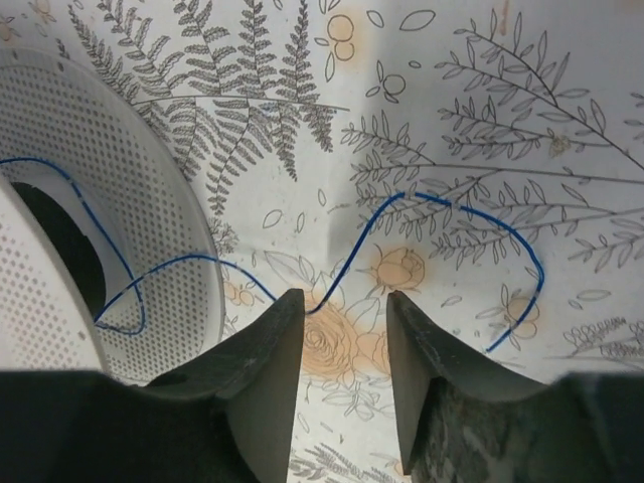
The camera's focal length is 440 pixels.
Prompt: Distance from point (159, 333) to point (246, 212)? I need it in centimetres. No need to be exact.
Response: 11

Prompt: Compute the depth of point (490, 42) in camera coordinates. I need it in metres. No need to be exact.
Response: 0.12

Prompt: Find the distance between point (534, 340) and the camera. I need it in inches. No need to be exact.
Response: 6

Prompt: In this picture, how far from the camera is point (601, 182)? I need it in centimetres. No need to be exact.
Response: 12

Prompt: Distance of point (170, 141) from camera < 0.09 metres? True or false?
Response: False

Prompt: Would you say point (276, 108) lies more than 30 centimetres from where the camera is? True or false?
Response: False

